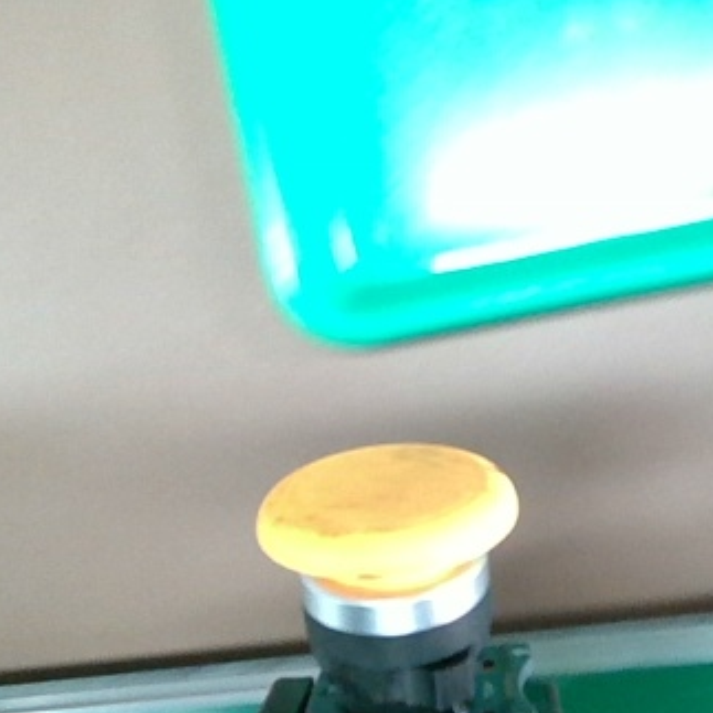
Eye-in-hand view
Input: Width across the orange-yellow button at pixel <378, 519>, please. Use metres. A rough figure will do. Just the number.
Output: 0.04
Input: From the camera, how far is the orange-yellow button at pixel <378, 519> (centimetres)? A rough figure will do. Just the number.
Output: 13
